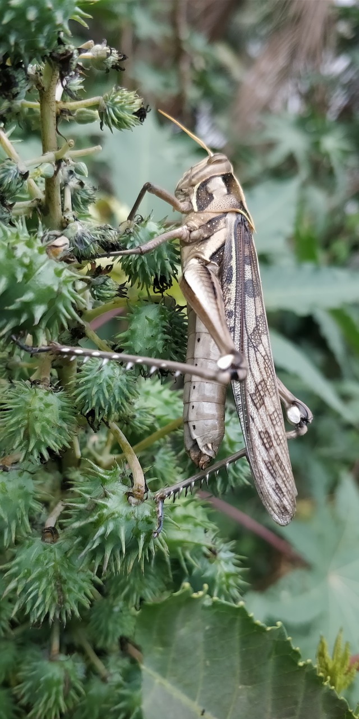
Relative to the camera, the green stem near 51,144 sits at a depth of 107 millimeters.
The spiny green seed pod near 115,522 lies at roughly 99 millimeters from the camera.
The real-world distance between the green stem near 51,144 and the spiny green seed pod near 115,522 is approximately 61 millimeters.
